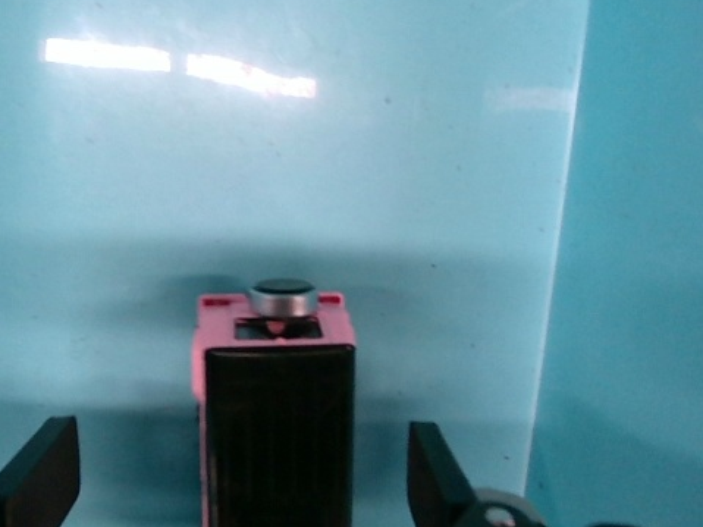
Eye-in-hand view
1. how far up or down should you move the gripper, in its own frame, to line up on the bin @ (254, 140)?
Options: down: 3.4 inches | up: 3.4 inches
up: 3.4 inches
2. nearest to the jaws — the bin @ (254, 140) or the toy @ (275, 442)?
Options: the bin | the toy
the toy
